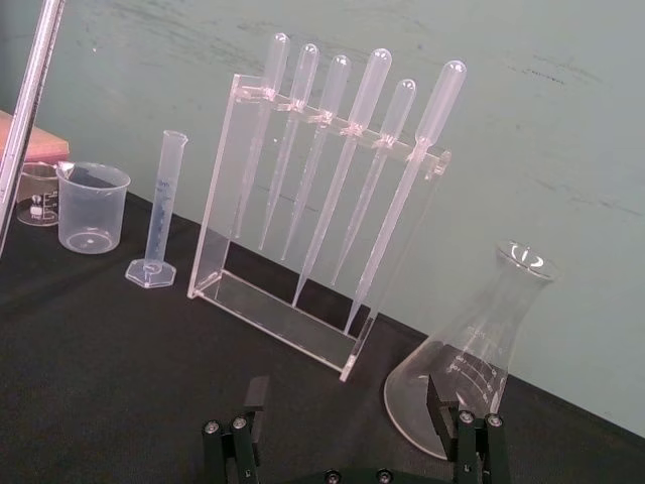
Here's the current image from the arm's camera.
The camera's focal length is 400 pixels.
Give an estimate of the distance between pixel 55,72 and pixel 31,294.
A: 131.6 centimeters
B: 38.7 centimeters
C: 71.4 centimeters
C
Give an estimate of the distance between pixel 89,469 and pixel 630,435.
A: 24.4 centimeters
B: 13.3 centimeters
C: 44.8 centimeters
C
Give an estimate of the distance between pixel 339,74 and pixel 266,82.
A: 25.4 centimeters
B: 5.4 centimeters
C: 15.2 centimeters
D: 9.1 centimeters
B
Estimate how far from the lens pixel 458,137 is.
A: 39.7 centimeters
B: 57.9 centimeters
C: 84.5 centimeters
B
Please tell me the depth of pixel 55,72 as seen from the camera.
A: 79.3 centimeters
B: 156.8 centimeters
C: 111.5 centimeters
A
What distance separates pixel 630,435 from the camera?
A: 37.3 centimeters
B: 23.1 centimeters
A
